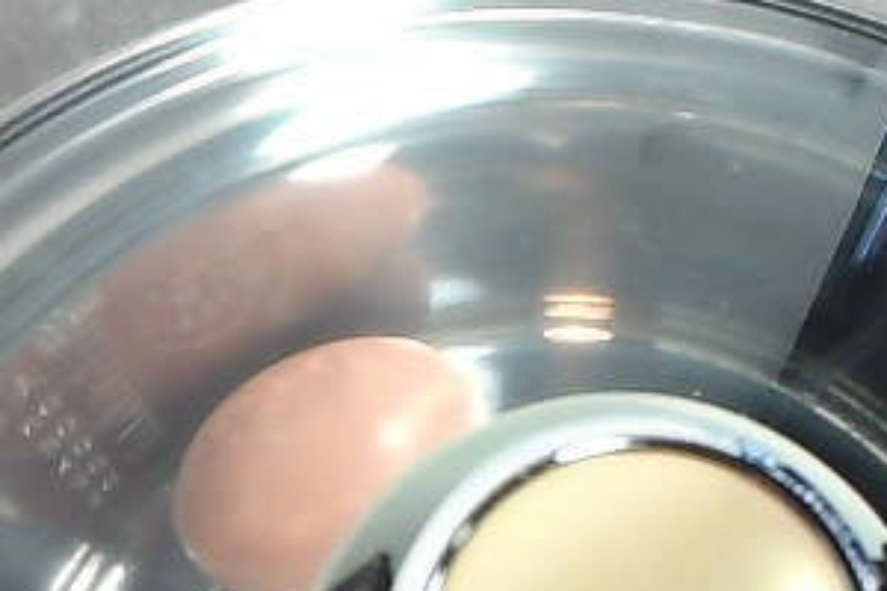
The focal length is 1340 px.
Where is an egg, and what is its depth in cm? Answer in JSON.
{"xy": [297, 456], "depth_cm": 23.5}
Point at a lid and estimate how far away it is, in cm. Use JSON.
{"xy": [78, 415], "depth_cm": 20.9}
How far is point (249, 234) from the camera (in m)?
0.216
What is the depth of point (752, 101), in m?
0.222
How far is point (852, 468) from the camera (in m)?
0.250
